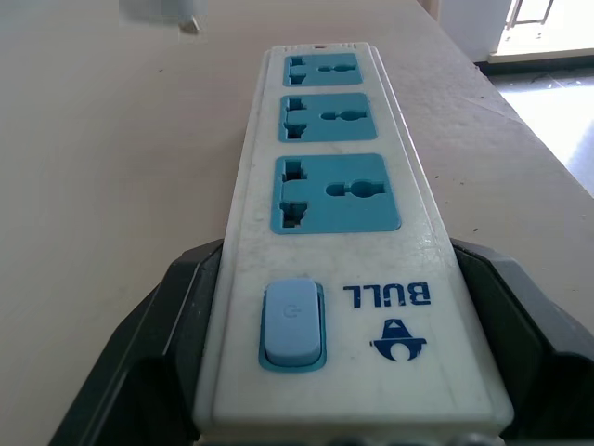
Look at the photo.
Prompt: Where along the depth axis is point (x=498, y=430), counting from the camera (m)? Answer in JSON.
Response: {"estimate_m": 0.063}

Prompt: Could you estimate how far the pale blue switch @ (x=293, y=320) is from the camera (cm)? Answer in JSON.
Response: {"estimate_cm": 7.2}

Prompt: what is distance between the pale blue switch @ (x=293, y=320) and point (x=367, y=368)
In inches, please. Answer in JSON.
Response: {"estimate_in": 0.6}

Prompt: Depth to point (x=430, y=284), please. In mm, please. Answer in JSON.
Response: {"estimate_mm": 79}

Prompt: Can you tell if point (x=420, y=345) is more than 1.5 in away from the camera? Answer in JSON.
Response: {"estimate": true}

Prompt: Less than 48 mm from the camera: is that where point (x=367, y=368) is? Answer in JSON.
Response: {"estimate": false}

